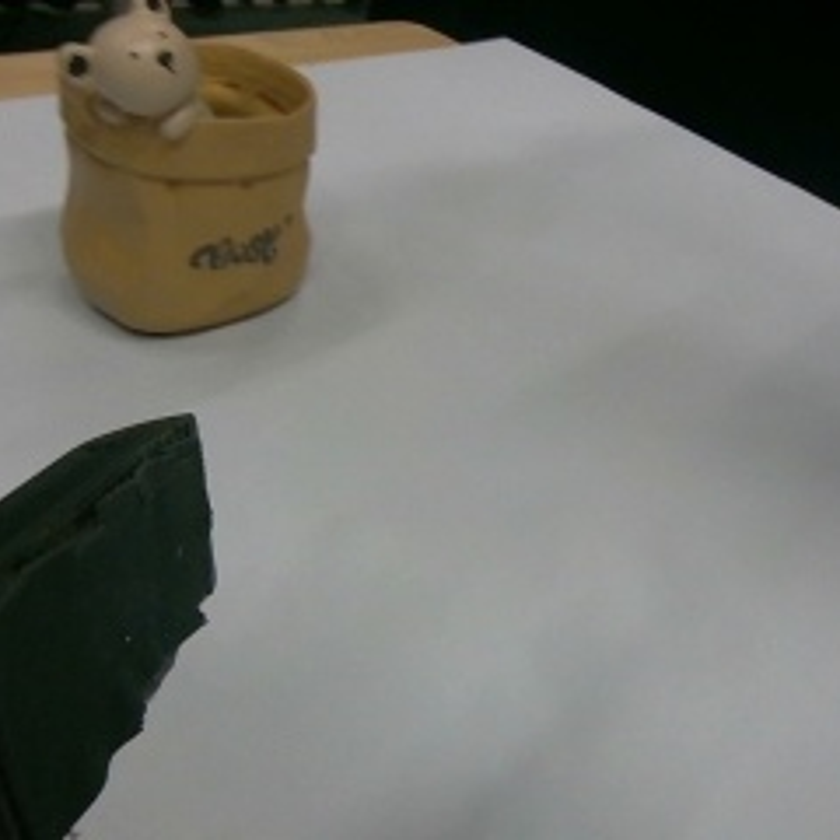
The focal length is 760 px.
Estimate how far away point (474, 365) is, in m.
0.291
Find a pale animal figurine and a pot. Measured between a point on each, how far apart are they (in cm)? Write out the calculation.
Pale animal figurine: at (134, 57), depth ≈ 19.6 cm
Pot: at (187, 197), depth ≈ 23.0 cm
Gap across the image ≈ 2.7 cm
Depth gap = 23.0 - 19.6 = 3.4 cm
Total distance = sqrt(gap across the image^2 + depth gap^2) = sqrt(2.7^2 + 3.4^2) = 4.3 cm
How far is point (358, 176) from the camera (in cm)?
38.0
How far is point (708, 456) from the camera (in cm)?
28.6
